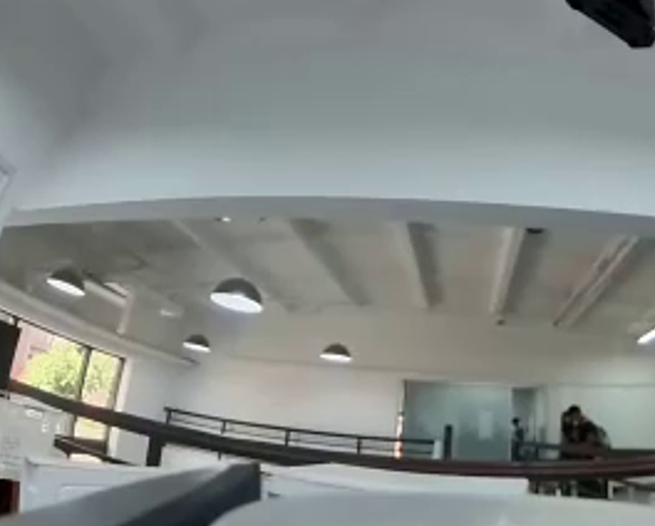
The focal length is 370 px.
Is the separation between the spot at column 480, row 16 and the camera under 120 centimeters?
no
Estimate the distance from the camera to the spot at column 494, row 150. I need it in cm. Roughly is fine. Use a full sentence.
By my estimate, the spot at column 494, row 150 is 168 centimeters from the camera.
What is the distance between the camera and the spot at column 480, row 209 (cm)? Roughly is fine. Use a full sentence.
The camera is separated from the spot at column 480, row 209 by 162 centimeters.
Find the distance between the spot at column 480, row 16 and the spot at column 432, row 21. I need it in cm. Roughly is fine. Use a full sentence.
As the crow flies, the spot at column 480, row 16 to the spot at column 432, row 21 is 33 centimeters.
